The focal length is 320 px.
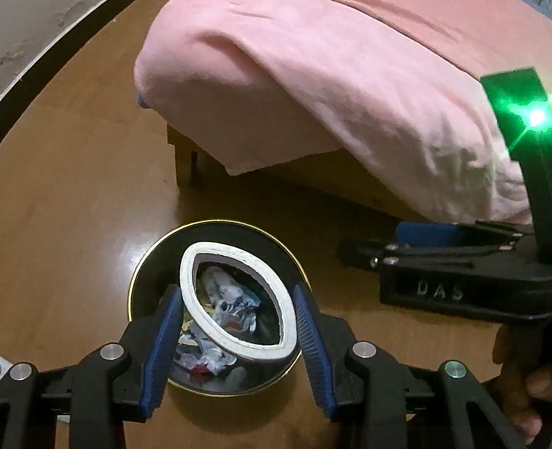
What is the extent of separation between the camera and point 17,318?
0.475 m

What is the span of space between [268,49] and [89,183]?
1.861 ft

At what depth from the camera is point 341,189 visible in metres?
0.598

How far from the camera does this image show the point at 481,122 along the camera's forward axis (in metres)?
0.395

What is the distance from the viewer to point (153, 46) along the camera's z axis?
317 mm

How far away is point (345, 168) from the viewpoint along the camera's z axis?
1.730 feet

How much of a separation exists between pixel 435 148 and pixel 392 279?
0.330m

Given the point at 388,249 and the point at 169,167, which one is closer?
the point at 388,249

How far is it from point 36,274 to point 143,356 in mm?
659

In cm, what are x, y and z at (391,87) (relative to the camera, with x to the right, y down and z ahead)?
(15.5, -17.4, 36.2)

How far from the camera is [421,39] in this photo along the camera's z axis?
0.567m

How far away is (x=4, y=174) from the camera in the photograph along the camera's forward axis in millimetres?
589

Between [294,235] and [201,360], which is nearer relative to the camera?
[201,360]

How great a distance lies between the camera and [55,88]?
750 millimetres

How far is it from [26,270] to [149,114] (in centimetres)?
53.3

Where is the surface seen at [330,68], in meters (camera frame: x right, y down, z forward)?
(0.068, -0.179, 0.331)

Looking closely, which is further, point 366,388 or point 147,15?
point 147,15

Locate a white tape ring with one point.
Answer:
(236, 302)
